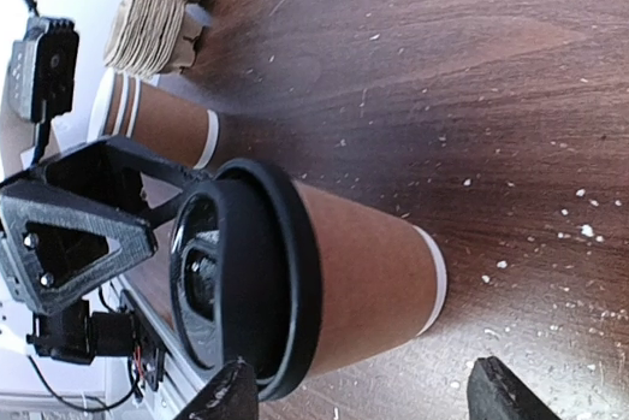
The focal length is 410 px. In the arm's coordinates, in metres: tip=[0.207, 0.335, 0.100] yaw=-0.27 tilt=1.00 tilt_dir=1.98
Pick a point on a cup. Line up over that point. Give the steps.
Cup: pixel (177, 129)
Spot straight below the gripper: (513, 337)
Gap right in the image ≈ -0.271 m
Gap up in the image ≈ 0.165 m
Image right, in the arm's axes = (cos(yaw), sin(yaw)) = (cos(-0.27), sin(-0.27)) = (0.964, -0.267)
Image up, in the arm's axes = (-sin(yaw), cos(yaw)) = (0.267, 0.964)
Move = gap right * image right + gap up * image up = -0.271 * (0.964, -0.267) + 0.165 * (0.267, 0.964) = (-0.217, 0.231) m
Goal = tip + move = (0.207, 0.335) + (-0.217, 0.231) = (-0.010, 0.566) m
Distance to move = sqrt((-0.217)^2 + 0.231^2) = 0.317 m
Already lined up (within 0.02 m)? 0.317 >= 0.02, so no
